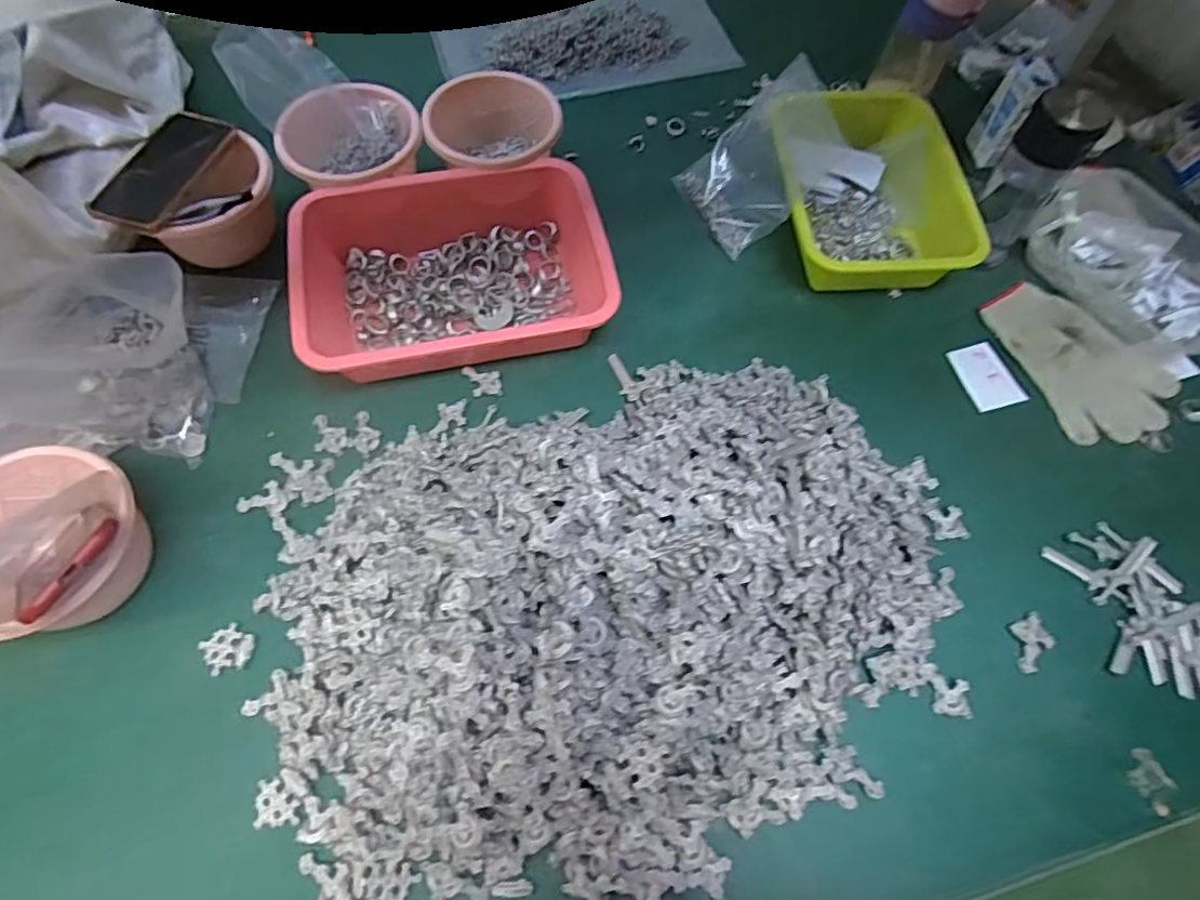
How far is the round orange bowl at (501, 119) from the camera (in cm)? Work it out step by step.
Edge pixels: (421, 119), (563, 119)
True size: about 16.6 cm
Apparent size = 563 - 421 = 142 px
Focal length: about 650 px
Depth = focal length * true size / apparent size = 650 * 16.6 / 142 = 76.0 cm
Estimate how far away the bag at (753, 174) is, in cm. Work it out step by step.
Edge pixels: (823, 85), (698, 212)
True size: about 20.5 cm
Apparent size = sqrt((823 - 698)^2 + (212 - 85)^2) = 178 px
Depth = focal length * true size / apparent size = 650 * 20.5 / 178 = 74.9 cm
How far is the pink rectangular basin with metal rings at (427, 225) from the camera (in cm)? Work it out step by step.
Edge pixels: (287, 296), (609, 241)
True size: about 33.8 cm
Apparent size = sqrt((609 - 287)^2 + (296 - 241)^2) = 327 px
Depth = focal length * true size / apparent size = 650 * 33.8 / 327 = 67.2 cm
